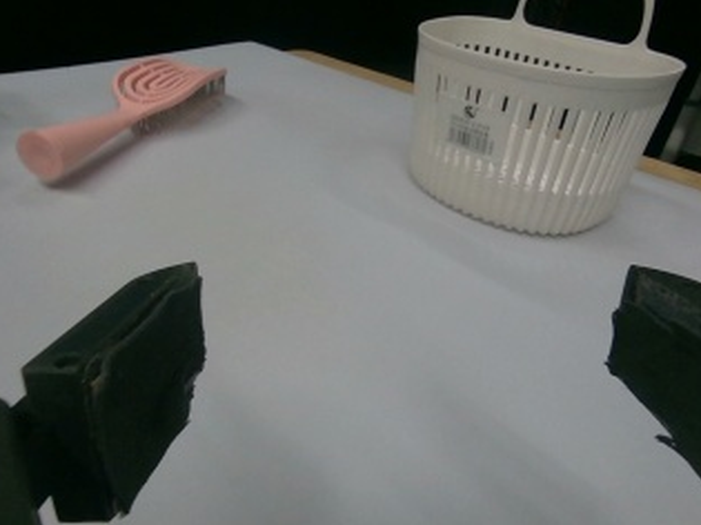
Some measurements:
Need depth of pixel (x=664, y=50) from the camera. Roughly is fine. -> 58 inches
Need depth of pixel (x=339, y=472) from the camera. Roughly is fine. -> 7 inches
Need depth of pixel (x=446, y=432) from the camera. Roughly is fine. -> 7 inches
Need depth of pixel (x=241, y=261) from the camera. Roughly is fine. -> 10 inches
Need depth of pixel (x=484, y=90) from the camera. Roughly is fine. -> 11 inches
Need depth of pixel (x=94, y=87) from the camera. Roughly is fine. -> 19 inches
